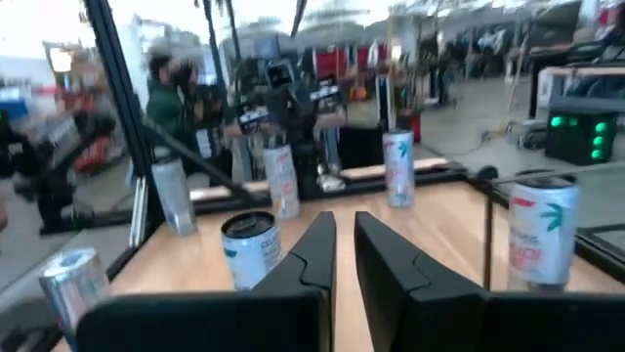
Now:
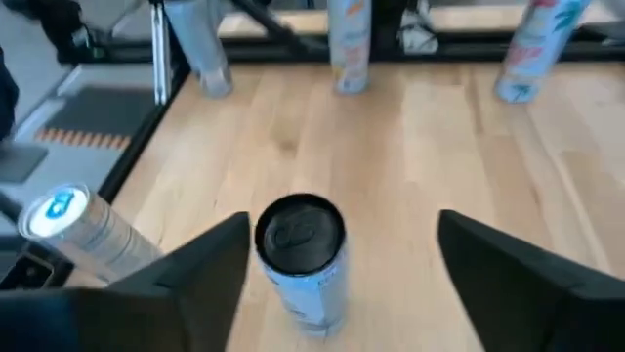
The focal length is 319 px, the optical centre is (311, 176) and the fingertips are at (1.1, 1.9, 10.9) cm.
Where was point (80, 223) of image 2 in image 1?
[83, 267]
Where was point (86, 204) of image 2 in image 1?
[92, 256]
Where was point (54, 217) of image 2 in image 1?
[65, 265]
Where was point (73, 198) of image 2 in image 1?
[81, 256]
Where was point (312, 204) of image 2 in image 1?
[256, 214]
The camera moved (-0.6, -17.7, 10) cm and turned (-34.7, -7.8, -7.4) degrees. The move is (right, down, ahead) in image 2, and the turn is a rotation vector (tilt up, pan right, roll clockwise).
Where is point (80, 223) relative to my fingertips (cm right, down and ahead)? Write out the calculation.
In image 1: (83, 267)
Lens distortion: small
Corrected for the turn = (83, 267) rotated by (34.7, 7.8, 7.4) degrees = (139, 41)
Shift in y = 41 − 223 = -182 px
Pixels from centre = 41 − 176 = -135 px
Depth = (focal length × move down − pixels from centre × move ahead) / shift = (319 × (-17.7) − (-135) × 10) / (-182) = (-5646.3 − (-1350)) / (-182) = -4296.3 / (-182) = 23.6 cm
Right of the camera ≈ -17.3 cm
Down from the camera ≈ 3.5 cm
Offset = (right, down, depth) − fingertips = (-17.3, 3.5, 23.6) − (1.1, 1.9, 10.9) = (-18.4, 1.6, 12.7) cm
Would the fingertips close on that exact spot? no
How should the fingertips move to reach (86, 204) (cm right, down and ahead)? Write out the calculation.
In image 1: (92, 256)
Lens distortion: small
Corrected for the turn = (92, 256) rotated by (34.7, 7.8, 7.4) degrees = (145, 31)
Shift in y = 31 − 204 = -173 px
Pixels from centre = 31 − 176 = -145 px
Depth = (focal length × move down − pixels from centre × move ahead) / shift = (319 × (-17.7) − (-145) × 10) / (-173) = (-5646.3 − (-1450)) / (-173) = -4196.3 / (-173) = 24.3 cm
Right of the camera ≈ -17.3 cm
Down from the camera ≈ 2.2 cm
Offset = (right, down, depth) − fingertips = (-17.3, 2.2, 24.3) − (1.1, 1.9, 10.9) = (-18.4, 0.3, 13.4) cm
Would the fingertips close on that exact spot? no
